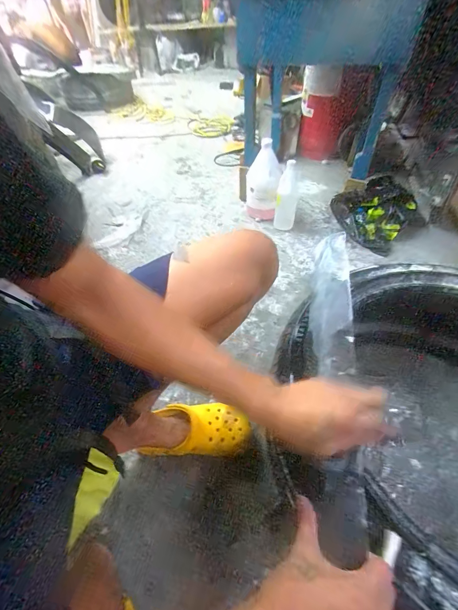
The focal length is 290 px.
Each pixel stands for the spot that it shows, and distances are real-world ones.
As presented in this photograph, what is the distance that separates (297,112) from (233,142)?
49.1 cm

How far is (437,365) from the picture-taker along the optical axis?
0.703 meters

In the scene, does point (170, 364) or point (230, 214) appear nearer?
point (170, 364)

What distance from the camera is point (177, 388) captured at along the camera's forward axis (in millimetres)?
721

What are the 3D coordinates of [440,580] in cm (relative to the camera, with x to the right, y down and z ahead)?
(22.5, 29.3, 30.6)

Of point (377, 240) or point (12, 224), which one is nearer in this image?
point (12, 224)

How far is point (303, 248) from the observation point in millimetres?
1120

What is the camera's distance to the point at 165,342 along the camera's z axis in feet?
1.033

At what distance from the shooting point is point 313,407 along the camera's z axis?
1.039ft

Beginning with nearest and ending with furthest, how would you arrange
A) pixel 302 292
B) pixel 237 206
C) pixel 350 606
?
pixel 350 606, pixel 302 292, pixel 237 206

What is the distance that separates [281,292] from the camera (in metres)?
0.985

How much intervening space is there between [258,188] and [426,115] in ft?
4.649

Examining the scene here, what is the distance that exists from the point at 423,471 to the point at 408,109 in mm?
2459

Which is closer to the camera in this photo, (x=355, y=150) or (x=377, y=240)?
(x=377, y=240)

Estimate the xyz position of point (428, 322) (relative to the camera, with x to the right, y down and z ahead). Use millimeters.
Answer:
(476, 43, 686)

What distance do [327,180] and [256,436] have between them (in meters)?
1.375

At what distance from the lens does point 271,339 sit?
2.702 ft

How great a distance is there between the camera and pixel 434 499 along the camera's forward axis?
0.567 meters

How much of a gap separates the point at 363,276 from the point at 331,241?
107mm

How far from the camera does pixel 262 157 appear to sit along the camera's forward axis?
1171 mm

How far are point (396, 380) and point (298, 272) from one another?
0.486 m

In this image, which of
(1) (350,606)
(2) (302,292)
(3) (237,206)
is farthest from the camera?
(3) (237,206)

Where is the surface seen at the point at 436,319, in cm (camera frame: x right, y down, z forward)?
(48.8, 3.4, 67.9)
